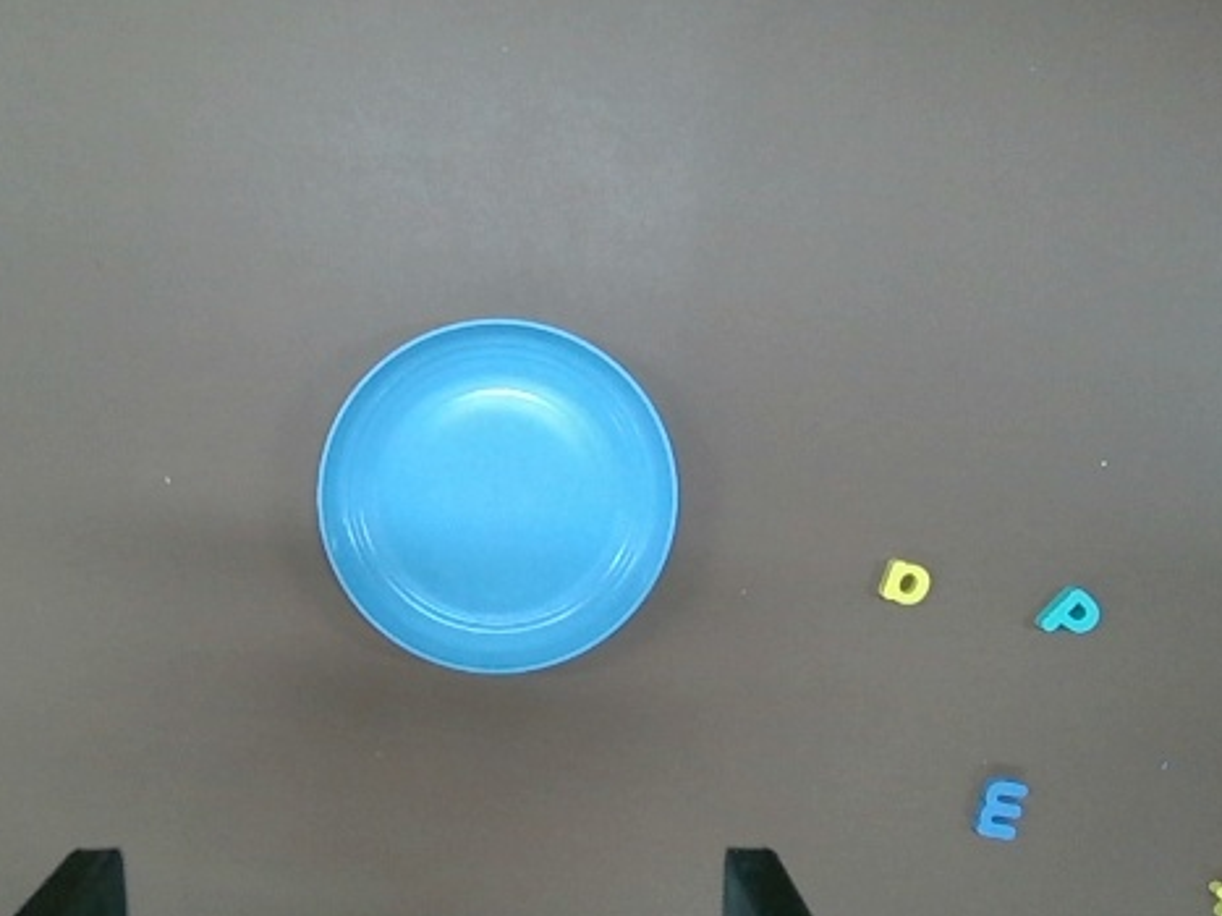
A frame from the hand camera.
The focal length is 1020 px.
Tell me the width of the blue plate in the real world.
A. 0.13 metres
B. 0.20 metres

B

